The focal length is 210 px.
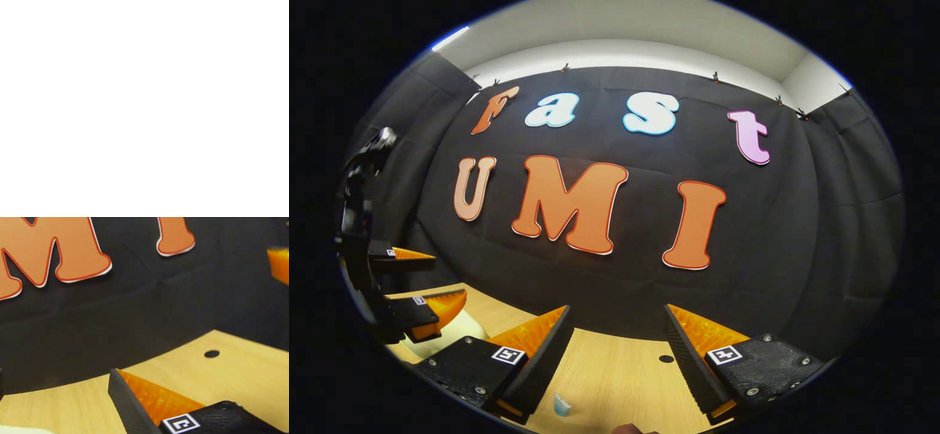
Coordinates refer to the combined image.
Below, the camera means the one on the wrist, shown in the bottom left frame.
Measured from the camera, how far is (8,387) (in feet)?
2.04

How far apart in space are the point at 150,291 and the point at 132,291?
0.208 feet

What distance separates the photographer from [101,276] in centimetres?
57.8

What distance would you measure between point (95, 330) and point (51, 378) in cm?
24.9

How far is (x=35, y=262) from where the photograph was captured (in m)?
0.49

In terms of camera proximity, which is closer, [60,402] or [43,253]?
[43,253]

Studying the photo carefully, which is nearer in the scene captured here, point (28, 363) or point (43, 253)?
point (43, 253)

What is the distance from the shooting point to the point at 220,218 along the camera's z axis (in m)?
0.70

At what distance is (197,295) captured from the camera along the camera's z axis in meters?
0.76

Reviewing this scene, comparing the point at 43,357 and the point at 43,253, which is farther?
the point at 43,357

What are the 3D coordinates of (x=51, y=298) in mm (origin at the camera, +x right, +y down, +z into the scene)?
(-262, -84, 551)

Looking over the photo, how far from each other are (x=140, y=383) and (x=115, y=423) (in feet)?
1.53

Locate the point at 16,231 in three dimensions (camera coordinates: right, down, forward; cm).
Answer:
(-33.0, -28.4, 43.3)

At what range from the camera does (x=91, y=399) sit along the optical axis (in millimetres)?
631

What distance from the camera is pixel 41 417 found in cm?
54.7

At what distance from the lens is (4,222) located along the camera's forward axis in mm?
406

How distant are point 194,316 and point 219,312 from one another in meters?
0.13
